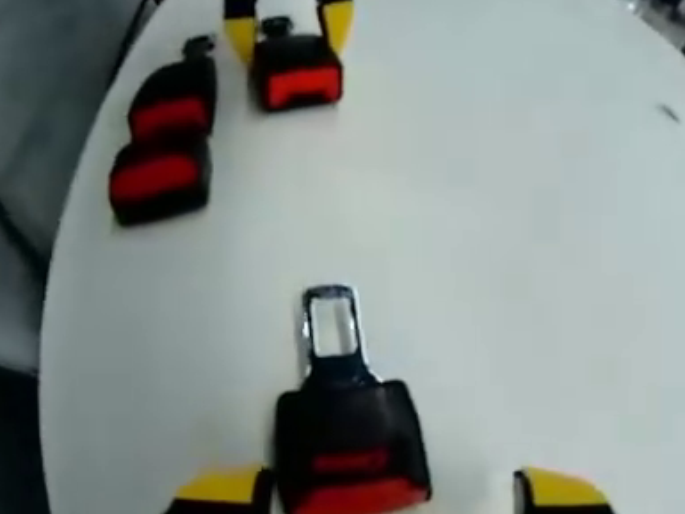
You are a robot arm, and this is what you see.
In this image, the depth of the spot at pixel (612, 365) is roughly 6.0 in.
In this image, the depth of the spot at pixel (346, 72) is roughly 10.1 in.
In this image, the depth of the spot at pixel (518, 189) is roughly 8.1 in.
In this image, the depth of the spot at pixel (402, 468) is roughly 4.1 in.
